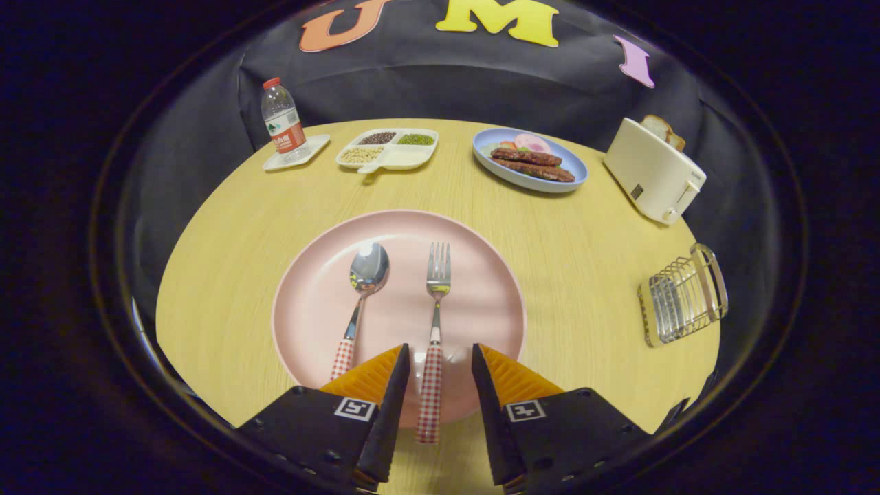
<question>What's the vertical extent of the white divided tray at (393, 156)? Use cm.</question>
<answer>Around 1.9 centimeters.</answer>
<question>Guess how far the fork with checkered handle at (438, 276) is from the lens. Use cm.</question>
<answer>Around 19.4 centimeters.</answer>
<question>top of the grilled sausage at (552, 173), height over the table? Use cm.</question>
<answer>Around 3.9 centimeters.</answer>
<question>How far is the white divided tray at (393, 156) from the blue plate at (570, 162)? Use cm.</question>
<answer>Around 31.4 centimeters.</answer>
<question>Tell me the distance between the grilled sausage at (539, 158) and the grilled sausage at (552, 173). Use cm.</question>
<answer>Around 4.0 centimeters.</answer>
